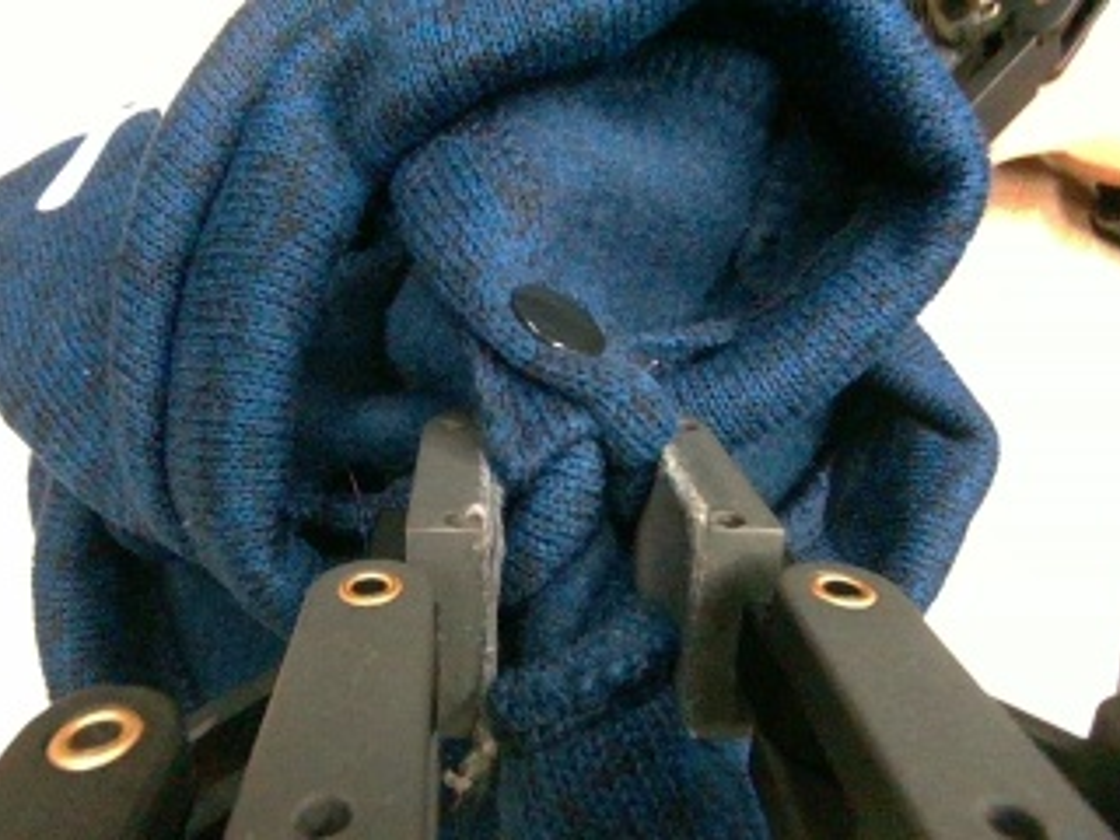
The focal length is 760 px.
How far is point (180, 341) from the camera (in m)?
0.090
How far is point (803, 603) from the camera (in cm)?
6.8
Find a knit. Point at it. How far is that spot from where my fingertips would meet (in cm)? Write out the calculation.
Where the fingertips would meet: at (558, 470), depth ≈ 11.4 cm
Knit: at (523, 264), depth ≈ 9.3 cm
Forward = object depth - fingertip depth = 9.3 - 11.4 = -2.1 cm
Right of the fingertips ≈ -0.6 cm
Down from the fingertips ≈ -2.7 cm
Distance = √(forward² + right² + down²) = √((-2.1)² + (-0.6)² + (-2.7)²) = 3.5 cm
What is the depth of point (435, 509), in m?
0.078
